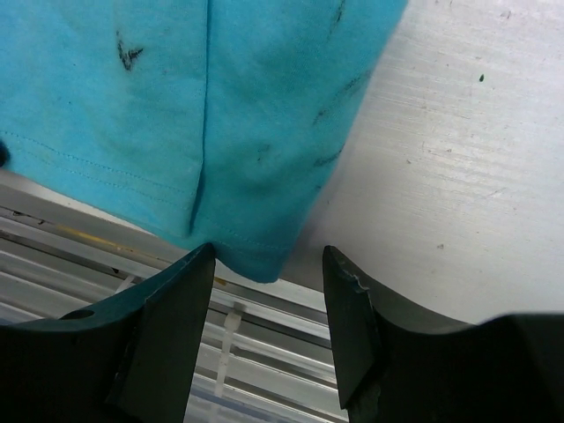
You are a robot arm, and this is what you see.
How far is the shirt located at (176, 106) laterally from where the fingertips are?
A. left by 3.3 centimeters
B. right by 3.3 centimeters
A
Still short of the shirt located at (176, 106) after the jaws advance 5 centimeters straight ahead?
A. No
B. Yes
A
